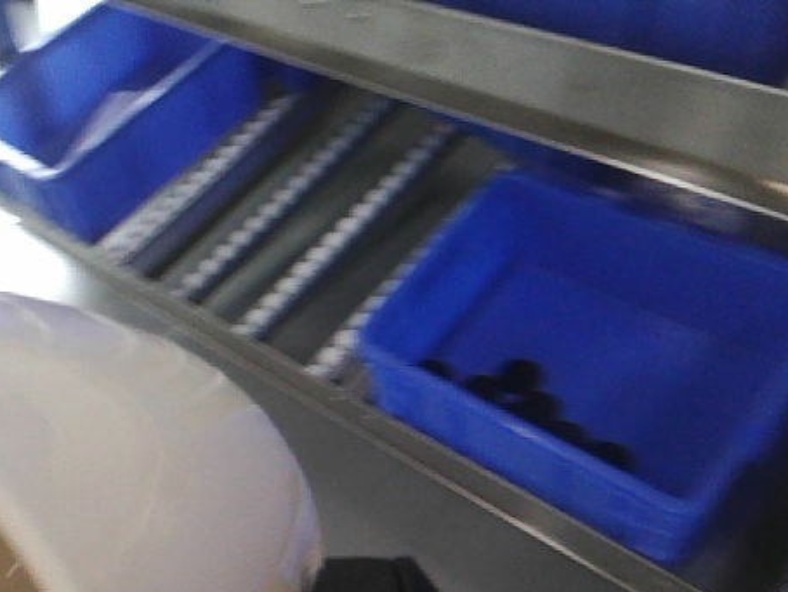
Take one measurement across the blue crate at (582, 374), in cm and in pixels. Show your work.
Physical size ≈ 33.8 cm
Edges: (521, 484), (667, 222)
Apparent size = √((667 − 521)² + (484 − 222)²) = 300 px
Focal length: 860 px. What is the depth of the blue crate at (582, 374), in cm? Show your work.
Depth = focal length × physical size / apparent size = 860 × 33.8 / 300 = 96.9 cm
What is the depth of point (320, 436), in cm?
130.6
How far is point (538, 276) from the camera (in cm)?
117.0
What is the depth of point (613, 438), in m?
1.020
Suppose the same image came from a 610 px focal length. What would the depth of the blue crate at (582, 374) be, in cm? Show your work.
Depth = focal length × physical size / apparent size = 610 × 33.8 / 300 = 68.7 cm
